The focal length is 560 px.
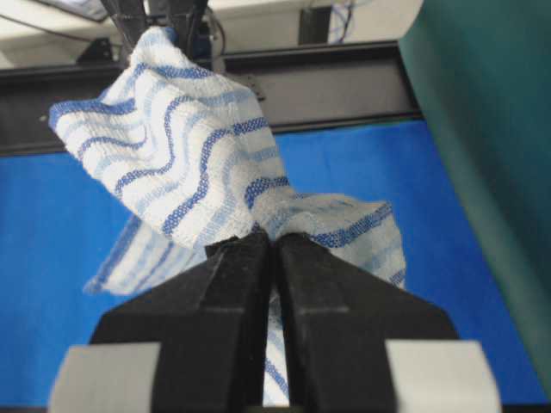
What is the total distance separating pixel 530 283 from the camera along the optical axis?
1.910 feet

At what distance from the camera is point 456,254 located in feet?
2.171

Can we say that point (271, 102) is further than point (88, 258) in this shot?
Yes

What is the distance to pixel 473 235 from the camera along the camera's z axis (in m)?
0.681

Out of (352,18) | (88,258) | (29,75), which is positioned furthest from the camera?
(352,18)

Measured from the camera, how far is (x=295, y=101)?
0.795 metres

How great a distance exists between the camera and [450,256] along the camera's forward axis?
65.9cm

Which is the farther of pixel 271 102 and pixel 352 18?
pixel 352 18

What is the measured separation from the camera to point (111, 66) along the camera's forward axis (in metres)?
0.796

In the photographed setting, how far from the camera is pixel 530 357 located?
583mm

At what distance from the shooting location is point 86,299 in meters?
0.593

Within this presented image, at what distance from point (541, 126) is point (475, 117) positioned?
0.121 metres

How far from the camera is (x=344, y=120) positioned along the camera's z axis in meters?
0.774

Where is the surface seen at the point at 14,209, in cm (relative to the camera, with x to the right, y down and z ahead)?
(-30.3, -0.6, 65.7)

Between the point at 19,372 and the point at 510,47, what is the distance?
605mm

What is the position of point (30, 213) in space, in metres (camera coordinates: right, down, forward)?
(-0.282, -0.001, 0.654)

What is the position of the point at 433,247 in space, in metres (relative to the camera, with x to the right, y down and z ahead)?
(0.192, 0.039, 0.665)

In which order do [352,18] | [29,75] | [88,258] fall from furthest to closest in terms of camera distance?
[352,18] → [29,75] → [88,258]

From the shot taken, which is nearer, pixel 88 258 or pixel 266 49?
pixel 88 258

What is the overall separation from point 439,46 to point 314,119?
19.2 cm

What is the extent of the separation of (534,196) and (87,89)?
1.943 ft

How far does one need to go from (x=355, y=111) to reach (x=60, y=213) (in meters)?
0.416

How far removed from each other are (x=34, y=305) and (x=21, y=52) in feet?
1.480
